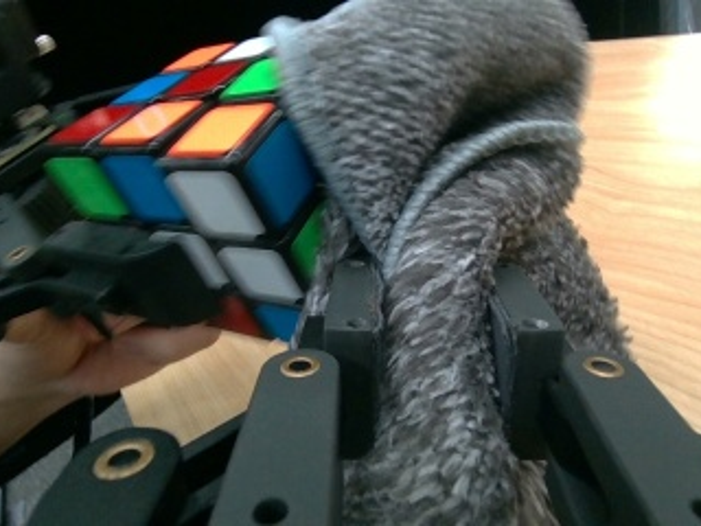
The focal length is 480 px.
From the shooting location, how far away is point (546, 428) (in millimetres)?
72

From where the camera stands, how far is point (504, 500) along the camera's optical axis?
0.230 feet

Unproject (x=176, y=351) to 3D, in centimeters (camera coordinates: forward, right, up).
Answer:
(21.0, -7.4, -3.8)

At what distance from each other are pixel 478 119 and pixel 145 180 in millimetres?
66

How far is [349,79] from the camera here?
8.3 cm

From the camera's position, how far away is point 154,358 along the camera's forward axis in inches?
8.28

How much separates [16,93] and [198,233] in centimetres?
10.9

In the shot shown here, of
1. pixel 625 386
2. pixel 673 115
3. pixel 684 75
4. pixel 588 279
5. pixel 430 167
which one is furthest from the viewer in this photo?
pixel 684 75

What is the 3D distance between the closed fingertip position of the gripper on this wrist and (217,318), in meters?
0.05

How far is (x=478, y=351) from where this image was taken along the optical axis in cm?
7.9

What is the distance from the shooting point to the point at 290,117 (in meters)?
0.10

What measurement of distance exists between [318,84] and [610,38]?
137.9cm

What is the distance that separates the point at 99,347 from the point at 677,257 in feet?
0.95

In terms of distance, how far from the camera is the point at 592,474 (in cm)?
6.0

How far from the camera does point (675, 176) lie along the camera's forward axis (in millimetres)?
294

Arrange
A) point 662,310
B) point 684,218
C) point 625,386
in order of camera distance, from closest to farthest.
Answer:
point 625,386 → point 662,310 → point 684,218

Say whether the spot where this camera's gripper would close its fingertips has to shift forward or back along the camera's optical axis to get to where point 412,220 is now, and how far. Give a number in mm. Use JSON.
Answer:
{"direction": "back", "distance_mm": 24}

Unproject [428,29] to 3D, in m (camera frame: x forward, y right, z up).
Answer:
(0.085, 0.014, 0.042)

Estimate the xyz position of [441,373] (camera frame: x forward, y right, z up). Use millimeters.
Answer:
(76, 15, -18)

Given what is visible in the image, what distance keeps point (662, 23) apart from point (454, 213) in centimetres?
151.1

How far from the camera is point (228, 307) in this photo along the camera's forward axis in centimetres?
11.3

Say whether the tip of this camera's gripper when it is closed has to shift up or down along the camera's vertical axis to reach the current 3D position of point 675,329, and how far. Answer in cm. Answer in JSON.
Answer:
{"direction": "down", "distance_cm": 2.5}

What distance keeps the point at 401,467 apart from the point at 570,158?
2.79 inches

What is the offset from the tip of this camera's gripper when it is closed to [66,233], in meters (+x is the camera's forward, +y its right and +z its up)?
(0.002, -0.082, 0.013)

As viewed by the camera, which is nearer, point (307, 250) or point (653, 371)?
point (307, 250)

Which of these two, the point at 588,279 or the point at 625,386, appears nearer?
the point at 625,386

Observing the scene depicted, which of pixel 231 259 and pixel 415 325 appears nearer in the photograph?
pixel 415 325
